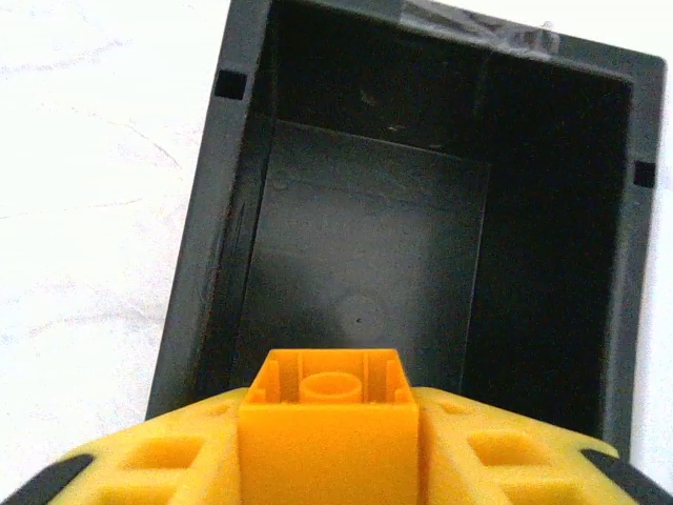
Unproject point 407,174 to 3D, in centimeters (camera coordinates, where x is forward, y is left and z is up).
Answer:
(18.1, -3.4, 3.5)

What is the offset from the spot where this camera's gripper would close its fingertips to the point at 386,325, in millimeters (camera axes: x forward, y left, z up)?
(83, -23, 5)

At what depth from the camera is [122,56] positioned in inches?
6.78

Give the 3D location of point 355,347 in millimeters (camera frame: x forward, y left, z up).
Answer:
(174, -11, -40)

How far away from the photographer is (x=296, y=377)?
0.092 m

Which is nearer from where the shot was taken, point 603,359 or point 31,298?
point 603,359

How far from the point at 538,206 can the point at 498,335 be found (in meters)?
0.050

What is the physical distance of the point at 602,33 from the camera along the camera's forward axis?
0.664 feet

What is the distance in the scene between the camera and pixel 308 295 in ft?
0.569

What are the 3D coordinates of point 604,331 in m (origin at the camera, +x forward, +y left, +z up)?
(0.108, -0.073, -0.021)

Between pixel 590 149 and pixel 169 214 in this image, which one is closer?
pixel 590 149

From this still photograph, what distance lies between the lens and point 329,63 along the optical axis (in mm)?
125

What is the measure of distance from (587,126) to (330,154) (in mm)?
94

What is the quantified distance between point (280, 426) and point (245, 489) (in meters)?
0.011

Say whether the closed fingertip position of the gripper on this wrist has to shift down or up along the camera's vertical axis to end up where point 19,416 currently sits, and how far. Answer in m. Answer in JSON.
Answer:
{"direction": "down", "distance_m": 0.028}

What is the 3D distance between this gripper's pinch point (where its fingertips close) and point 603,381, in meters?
0.072

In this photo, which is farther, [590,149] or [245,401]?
[590,149]

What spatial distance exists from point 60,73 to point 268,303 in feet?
0.421

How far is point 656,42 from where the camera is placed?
0.674 ft

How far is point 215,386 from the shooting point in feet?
0.417

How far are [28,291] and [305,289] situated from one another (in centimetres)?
10.9

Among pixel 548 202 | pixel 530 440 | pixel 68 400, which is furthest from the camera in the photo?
pixel 68 400

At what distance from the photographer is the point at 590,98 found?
11.9 cm

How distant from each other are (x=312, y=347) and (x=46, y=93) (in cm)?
15.1

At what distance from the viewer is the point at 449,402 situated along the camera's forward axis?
0.264 feet

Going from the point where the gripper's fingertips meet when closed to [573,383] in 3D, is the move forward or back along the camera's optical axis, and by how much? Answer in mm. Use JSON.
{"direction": "forward", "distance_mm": 23}

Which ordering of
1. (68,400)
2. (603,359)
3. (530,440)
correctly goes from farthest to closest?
(68,400)
(603,359)
(530,440)
